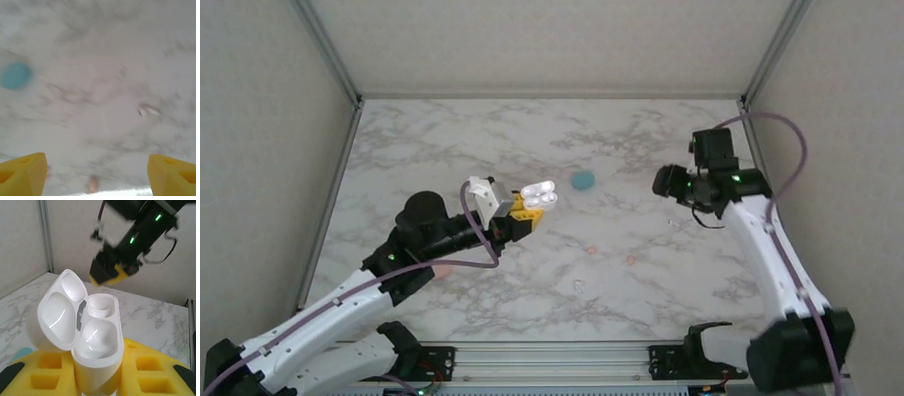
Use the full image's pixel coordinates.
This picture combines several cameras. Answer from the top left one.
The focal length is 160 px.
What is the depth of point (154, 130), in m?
0.250
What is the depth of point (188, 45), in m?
0.241
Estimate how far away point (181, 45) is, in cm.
24.4
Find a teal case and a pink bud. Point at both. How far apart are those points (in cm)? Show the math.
Teal case: at (14, 75), depth ≈ 29.0 cm
Pink bud: at (93, 183), depth ≈ 26.5 cm
Gap in the image plane ≈ 23.4 cm
Depth gap = 29.0 - 26.5 = 2.5 cm
Distance = sqrt(gap in the image plane^2 + depth gap^2) = sqrt(23.4^2 + 2.5^2) = 23.5 cm
